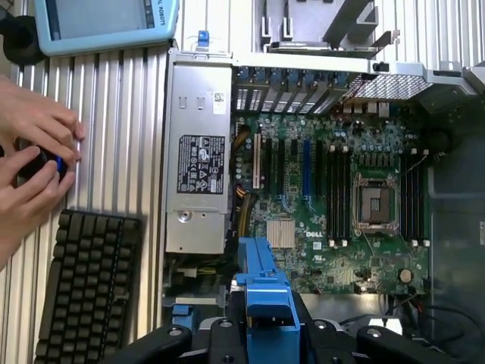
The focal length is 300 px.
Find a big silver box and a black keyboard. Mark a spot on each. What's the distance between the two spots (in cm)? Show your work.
Big silver box: at (195, 215), depth ≈ 32.8 cm
Black keyboard: at (88, 293), depth ≈ 44.5 cm
Gap across the image ≈ 22.3 cm
Depth gap = 44.5 - 32.8 = 11.7 cm
Straight-line distance = sqrt(gap across the image^2 + depth gap^2) = sqrt(22.3^2 + 11.7^2) = 25.2 cm
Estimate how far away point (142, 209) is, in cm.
49.1
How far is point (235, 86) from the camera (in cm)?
37.5
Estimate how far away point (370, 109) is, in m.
0.471
